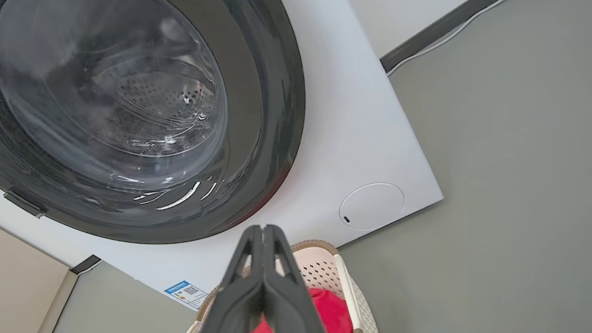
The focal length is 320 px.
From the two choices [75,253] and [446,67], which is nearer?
[446,67]

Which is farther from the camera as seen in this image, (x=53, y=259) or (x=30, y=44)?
(x=53, y=259)

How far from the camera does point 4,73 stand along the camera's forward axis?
1.236 feet

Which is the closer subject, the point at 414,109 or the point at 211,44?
the point at 211,44

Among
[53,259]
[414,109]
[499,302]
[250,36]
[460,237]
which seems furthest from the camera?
[53,259]

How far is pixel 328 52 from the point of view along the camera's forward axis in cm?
42.6

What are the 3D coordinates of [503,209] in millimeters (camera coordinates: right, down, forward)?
(330, 71, 542)

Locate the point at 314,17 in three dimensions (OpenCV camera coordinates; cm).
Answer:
(1.9, -17.3, 40.1)

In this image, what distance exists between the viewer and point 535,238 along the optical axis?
0.483 metres

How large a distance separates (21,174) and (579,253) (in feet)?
2.618

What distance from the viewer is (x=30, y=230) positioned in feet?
4.205

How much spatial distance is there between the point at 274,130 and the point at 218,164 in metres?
0.109

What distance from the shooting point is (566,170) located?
1.743 feet

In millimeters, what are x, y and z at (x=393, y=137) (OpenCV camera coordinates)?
(145, -42, 516)

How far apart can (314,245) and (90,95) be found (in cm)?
40.2

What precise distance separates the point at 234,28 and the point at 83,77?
0.233m

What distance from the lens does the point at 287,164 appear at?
46.5cm

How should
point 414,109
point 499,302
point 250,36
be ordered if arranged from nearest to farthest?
1. point 250,36
2. point 499,302
3. point 414,109

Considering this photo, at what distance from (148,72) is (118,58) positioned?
0.040m

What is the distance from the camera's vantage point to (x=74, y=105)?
17.38 inches

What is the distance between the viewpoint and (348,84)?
1.500 feet

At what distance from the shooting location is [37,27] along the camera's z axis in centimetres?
36.3

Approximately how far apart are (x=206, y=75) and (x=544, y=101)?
0.617 meters
